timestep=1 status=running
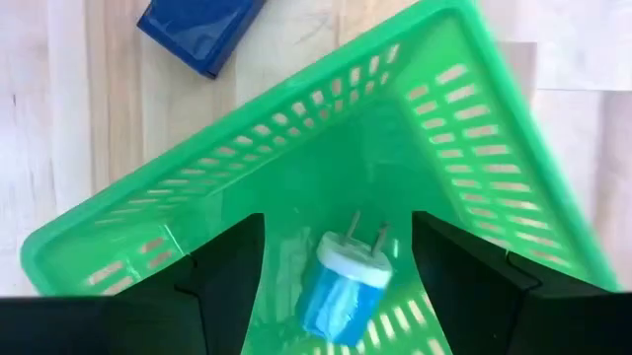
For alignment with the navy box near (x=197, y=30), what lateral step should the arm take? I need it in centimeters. 6.1 centimeters to the left.
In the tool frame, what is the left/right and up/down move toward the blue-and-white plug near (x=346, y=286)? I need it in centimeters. 0.3 centimeters to the right, 3.6 centimeters down.
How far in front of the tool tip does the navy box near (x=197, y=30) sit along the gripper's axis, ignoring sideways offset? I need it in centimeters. 5.5 centimeters.
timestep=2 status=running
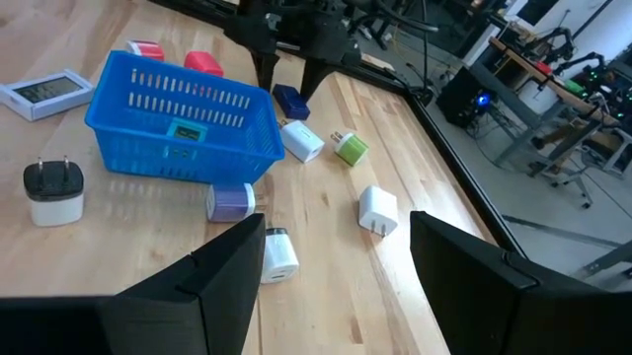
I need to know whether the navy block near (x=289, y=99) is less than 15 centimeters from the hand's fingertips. No.
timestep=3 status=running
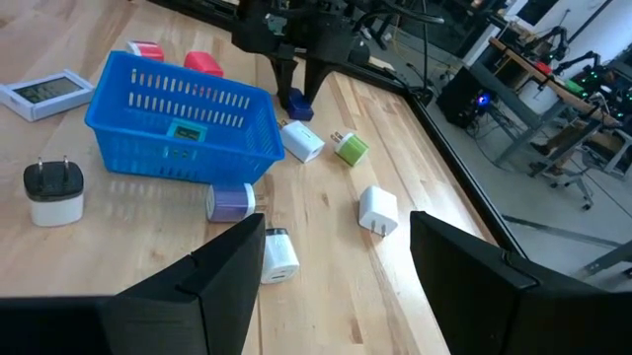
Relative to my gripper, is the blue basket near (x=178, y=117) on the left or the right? Left.
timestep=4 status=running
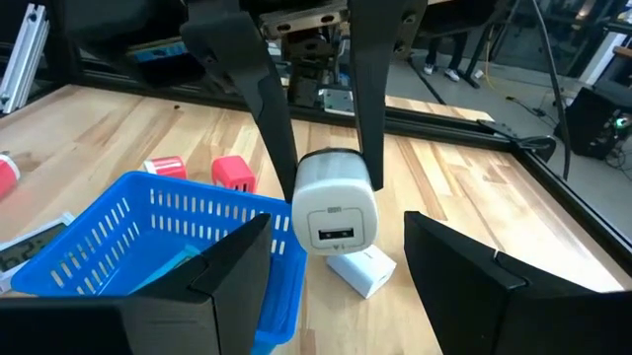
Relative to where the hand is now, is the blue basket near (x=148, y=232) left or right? Left.
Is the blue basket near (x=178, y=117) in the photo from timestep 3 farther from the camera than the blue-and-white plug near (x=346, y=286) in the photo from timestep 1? Yes.
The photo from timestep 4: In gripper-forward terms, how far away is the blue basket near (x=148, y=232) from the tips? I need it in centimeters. 14.3 centimeters.
